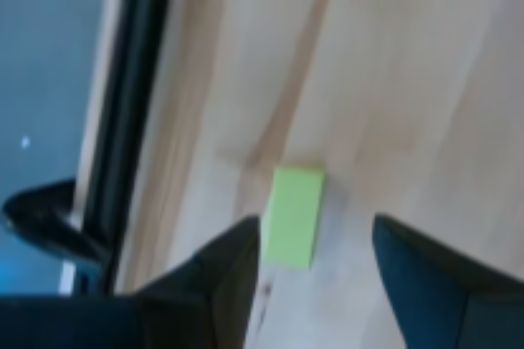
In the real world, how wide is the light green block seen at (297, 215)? 1.4 inches
